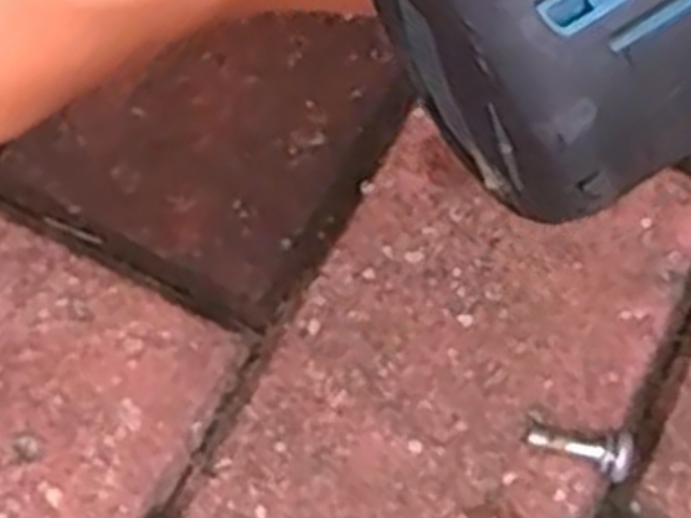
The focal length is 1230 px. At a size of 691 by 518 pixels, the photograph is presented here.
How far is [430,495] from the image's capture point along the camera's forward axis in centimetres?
37.0

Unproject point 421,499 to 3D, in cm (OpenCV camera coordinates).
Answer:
(2.3, 7.2, 37.0)

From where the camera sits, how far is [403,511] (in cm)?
36.9

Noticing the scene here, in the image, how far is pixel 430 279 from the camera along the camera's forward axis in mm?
391

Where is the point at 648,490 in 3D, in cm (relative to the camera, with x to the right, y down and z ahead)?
(9.1, 7.0, 36.9)

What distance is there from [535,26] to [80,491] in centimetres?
25.8

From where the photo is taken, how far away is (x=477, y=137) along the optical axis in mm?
185

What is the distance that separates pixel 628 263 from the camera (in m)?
0.39

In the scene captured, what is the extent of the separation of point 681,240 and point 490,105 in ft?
0.77

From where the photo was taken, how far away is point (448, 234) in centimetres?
39.4

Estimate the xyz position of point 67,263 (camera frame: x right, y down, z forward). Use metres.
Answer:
(-0.090, 0.001, 0.400)

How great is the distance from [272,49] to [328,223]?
66 millimetres

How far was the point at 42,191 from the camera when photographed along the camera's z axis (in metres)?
0.41

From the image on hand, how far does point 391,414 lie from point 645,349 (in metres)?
0.08

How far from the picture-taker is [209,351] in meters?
0.39

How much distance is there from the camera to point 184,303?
1.295 feet

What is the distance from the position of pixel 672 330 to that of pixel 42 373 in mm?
198

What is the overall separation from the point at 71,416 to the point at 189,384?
0.04 metres
